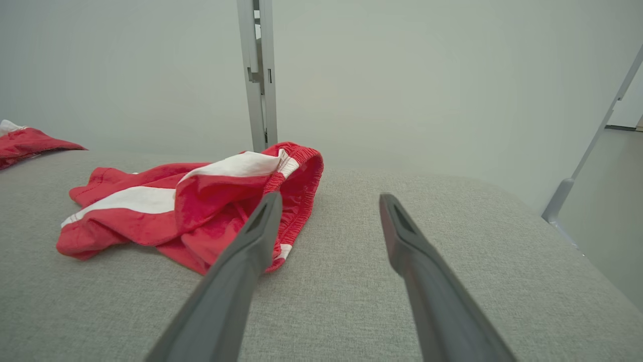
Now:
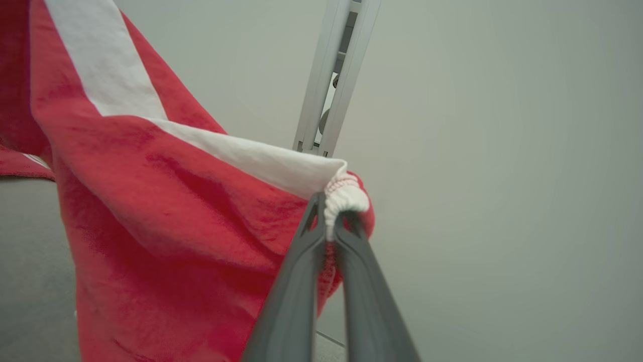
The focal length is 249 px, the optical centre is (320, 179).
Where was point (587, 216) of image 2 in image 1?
[443, 52]
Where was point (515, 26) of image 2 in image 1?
out of view
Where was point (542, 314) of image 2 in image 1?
[438, 125]
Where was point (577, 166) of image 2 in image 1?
[429, 21]
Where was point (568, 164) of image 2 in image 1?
[423, 22]
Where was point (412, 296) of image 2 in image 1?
[361, 146]
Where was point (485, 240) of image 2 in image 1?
[391, 89]
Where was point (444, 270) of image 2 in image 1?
[375, 119]
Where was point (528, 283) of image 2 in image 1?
[424, 108]
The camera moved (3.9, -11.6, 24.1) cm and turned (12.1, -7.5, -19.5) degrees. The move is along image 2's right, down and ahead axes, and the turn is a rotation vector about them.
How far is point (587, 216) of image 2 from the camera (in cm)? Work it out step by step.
Same point in image 1: (443, 52)
Lens distortion: too large to triangulate
Depth: about 37.5 cm
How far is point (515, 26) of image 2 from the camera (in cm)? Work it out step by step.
Same point in image 1: out of view, so can't triangulate
Depth: about 35.0 cm
